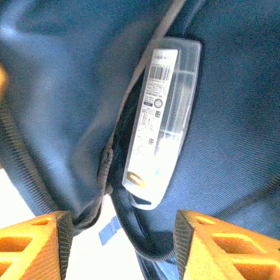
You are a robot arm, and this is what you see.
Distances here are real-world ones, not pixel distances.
distance between the point at x=70, y=230 and the point at x=70, y=221 - 0.4 cm
the point at x=35, y=231 vs the point at x=58, y=114 nearer - The point at x=35, y=231
the point at x=234, y=261 camera depth - 6.0 cm
the point at x=70, y=221 camera distance - 9.2 cm
estimated depth of the point at x=70, y=230 - 9.1 cm
est. distance the point at x=35, y=231 to the point at x=58, y=114 - 5.7 cm
dist the point at x=17, y=136 to the point at x=234, y=261 - 9.5 cm
